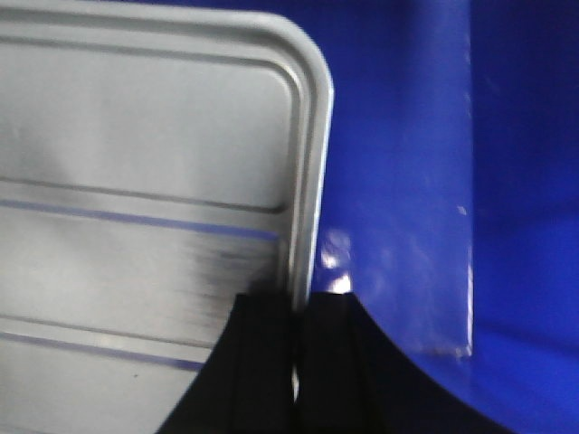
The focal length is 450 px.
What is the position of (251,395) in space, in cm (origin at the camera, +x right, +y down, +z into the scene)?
(-0.6, 3.3, 7.6)

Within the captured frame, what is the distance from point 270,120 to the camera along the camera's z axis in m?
0.122

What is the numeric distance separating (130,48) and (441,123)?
242 millimetres

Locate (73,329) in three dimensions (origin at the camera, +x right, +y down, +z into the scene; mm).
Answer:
(-65, 39, 137)

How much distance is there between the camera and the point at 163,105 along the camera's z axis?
0.126 meters

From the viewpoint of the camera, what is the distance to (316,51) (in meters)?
0.113

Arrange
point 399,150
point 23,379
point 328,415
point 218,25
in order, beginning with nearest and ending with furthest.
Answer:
point 328,415 < point 218,25 < point 23,379 < point 399,150

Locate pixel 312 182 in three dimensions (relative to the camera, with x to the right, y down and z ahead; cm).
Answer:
(0.6, -0.5, 11.8)

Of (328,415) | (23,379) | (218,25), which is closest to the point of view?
(328,415)

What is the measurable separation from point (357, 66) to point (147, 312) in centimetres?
23.8

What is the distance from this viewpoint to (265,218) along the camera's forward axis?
0.127 metres

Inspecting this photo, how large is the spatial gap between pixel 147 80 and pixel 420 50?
0.243 meters

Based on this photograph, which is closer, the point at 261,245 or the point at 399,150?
the point at 261,245

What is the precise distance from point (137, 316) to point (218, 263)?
30 mm

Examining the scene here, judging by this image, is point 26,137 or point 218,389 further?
point 26,137

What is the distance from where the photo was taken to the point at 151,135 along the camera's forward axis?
12.7cm

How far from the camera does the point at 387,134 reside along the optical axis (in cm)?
31.1

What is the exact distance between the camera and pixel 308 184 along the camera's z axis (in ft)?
0.390

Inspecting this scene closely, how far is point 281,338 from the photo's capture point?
0.093m

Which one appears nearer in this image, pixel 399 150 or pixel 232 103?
pixel 232 103

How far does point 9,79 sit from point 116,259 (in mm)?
60

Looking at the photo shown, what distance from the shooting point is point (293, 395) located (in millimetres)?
79
